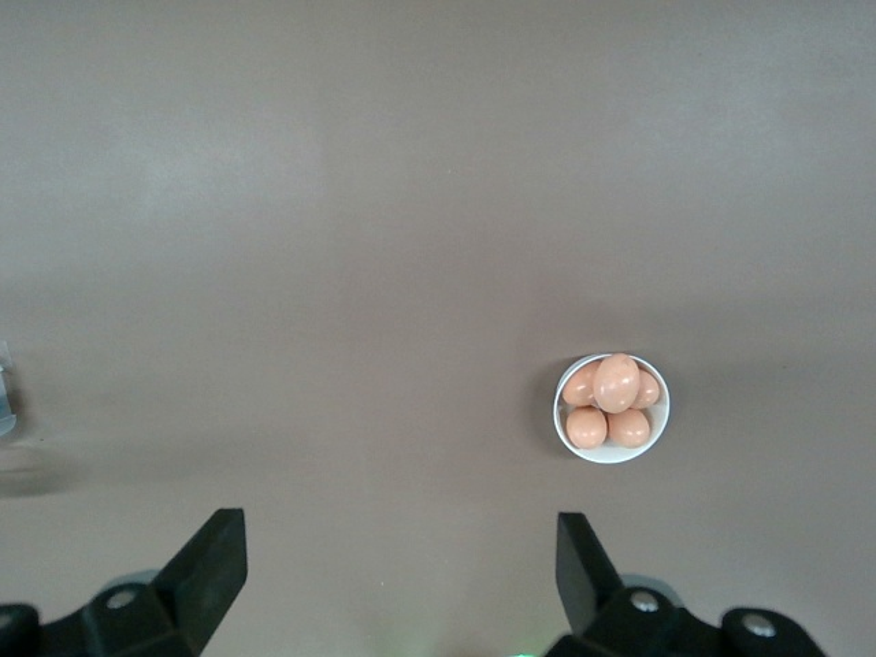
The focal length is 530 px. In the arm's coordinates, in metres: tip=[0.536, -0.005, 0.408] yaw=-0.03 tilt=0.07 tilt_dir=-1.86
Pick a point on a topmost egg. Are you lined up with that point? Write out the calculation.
Topmost egg: pixel (616, 379)
Where the gripper would land: (434, 315)
Error right in the image ~ 0.182 m
Error up in the image ~ -0.058 m
Image right, in the arm's axes = (cos(yaw), sin(yaw)) = (cos(-0.03), sin(-0.03)) = (1.000, -0.030)
Image up, in the arm's axes = (-sin(yaw), cos(yaw)) = (0.030, 1.000)
Move = error right * image right + error up * image up = 0.182 * (1.000, -0.030) + (-0.058) * (0.030, 1.000) = (0.180, -0.063) m
New position = tip + move = (0.536, -0.005) + (0.180, -0.063) = (0.716, -0.068) m
Length of the move = sqrt(0.180**2 + (-0.063)**2) = 0.191 m
Lined up (within 0.02 m)? 0.191 >= 0.02, so no
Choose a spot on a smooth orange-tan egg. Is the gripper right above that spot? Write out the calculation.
Smooth orange-tan egg: pixel (585, 423)
Where the gripper would land: (434, 315)
Error right in the image ~ 0.157 m
Error up in the image ~ -0.109 m
Image right, in the arm's axes = (cos(yaw), sin(yaw)) = (cos(-0.03), sin(-0.03)) = (1.000, -0.030)
Image up, in the arm's axes = (-sin(yaw), cos(yaw)) = (0.030, 1.000)
Move = error right * image right + error up * image up = 0.157 * (1.000, -0.030) + (-0.109) * (0.030, 1.000) = (0.154, -0.114) m
New position = tip + move = (0.536, -0.005) + (0.154, -0.114) = (0.690, -0.119) m
Length of the move = sqrt(0.154**2 + (-0.114)**2) = 0.192 m
Lined up (within 0.02 m)? 0.192 >= 0.02, so no
